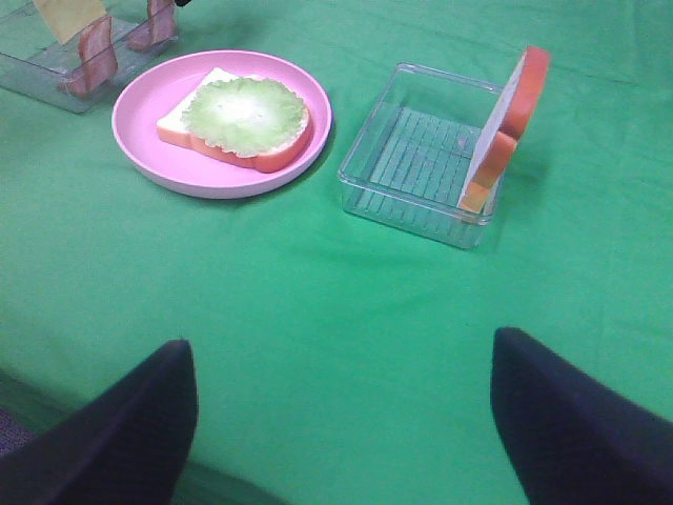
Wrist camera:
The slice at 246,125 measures 13.5 cm across.
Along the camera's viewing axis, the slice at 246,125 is 49.4 cm out.
